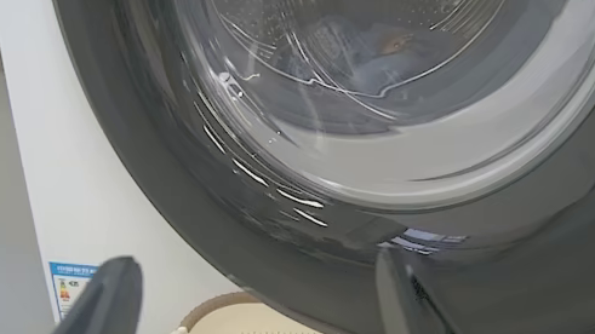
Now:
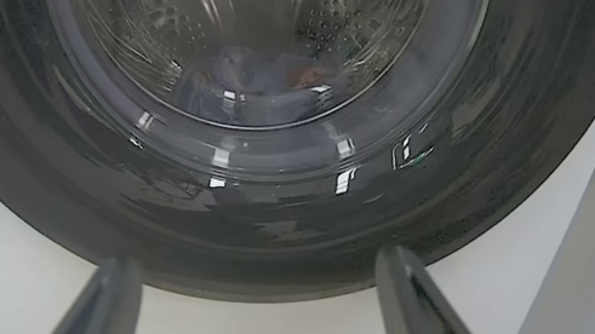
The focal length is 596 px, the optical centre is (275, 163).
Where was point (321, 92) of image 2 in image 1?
[405, 60]
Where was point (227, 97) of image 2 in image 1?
[319, 67]
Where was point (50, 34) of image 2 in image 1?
[175, 4]
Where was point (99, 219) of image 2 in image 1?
[213, 167]
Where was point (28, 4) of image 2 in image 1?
out of view
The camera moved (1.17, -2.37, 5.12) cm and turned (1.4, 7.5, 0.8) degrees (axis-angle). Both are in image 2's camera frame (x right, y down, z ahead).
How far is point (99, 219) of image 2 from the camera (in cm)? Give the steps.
In image 1: (213, 167)
Lens distortion: small
Without the rotation = (213, 167) rotated by (-1.4, -7.5, -0.8) degrees = (133, 183)
Disparity in y = 183 - 219 = -36 px
Pixels from centre = 183 - 163 = 20 px
Depth = (focal length * move down - pixels from centre * move ahead) / disparity = (596 * (-2.37) - 20 * 5.12) / (-36) = (-1412.52 - 102.4) / (-36) = -1514.92 / (-36) = 42.1 cm
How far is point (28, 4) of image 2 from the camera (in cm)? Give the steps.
In image 1: out of view, so can't triangulate
Depth ≈ 36.9 cm
